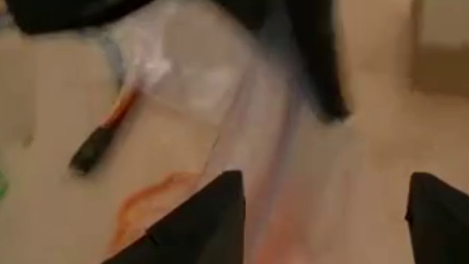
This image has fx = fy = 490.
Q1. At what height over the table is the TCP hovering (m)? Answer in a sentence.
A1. The tips are 0.225 metres up.

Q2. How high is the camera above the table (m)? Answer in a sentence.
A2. It's 0.323 metres up.

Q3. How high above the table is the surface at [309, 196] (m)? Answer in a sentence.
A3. It's 0.000 metres up.

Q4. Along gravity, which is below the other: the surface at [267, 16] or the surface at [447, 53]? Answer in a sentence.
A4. The surface at [447, 53] is lower.

